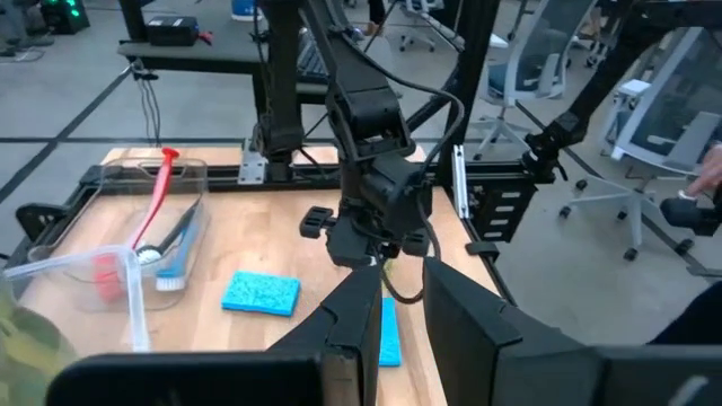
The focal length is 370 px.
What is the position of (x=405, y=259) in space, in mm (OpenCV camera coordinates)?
(72, 93, 637)

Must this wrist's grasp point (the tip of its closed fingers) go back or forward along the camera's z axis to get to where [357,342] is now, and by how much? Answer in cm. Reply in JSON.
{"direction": "back", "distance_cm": 4.9}

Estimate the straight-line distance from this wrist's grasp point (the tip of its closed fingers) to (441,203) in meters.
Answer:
0.681

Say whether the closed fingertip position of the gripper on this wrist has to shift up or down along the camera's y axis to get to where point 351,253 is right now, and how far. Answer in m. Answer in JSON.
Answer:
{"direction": "down", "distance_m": 0.036}

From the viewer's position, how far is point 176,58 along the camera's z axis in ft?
3.169

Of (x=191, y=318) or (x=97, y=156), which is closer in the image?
(x=191, y=318)

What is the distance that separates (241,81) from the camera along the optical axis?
3.198 m

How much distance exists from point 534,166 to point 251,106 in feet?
8.121

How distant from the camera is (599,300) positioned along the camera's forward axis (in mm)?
1639

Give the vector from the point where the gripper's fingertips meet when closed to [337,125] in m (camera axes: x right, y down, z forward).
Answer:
(-0.038, -0.107, 0.288)

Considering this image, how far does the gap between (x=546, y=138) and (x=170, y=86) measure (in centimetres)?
311.6

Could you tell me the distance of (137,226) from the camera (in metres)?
0.640

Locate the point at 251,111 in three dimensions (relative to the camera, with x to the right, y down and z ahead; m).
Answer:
(-0.868, -0.735, 2.802)

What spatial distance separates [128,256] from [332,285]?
0.284m

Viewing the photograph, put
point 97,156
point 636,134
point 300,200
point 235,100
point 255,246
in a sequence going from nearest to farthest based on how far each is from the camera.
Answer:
point 255,246
point 300,200
point 636,134
point 97,156
point 235,100

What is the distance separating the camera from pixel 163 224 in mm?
646

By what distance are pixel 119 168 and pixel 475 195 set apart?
0.763 metres

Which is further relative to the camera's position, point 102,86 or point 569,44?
point 102,86

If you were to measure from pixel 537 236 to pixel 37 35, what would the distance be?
4827 mm

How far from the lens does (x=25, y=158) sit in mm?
2117

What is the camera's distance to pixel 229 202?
71.6 centimetres

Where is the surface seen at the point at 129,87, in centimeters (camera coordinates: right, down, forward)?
(-190.8, -97.0, 294.2)

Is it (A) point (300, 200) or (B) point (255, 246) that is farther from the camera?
(A) point (300, 200)

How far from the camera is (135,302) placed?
1.180ft

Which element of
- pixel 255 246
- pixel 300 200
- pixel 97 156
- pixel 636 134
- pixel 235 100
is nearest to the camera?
pixel 255 246

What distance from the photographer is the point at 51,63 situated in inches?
125.17

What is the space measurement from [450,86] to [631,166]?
8.586 feet
